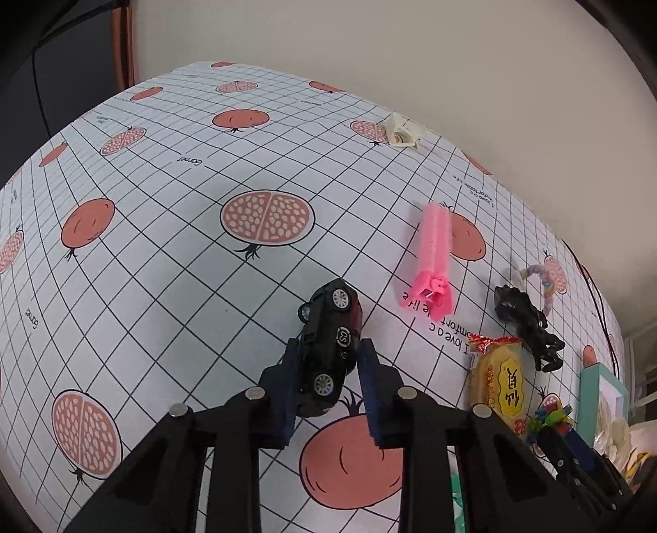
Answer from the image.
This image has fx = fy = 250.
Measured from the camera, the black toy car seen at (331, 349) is 5 inches away.
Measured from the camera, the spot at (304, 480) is 4 inches away.
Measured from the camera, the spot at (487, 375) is 5 inches away.
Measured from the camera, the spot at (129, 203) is 7 inches away.
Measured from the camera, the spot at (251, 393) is 3 inches away.
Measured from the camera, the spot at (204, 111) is 10 inches away.
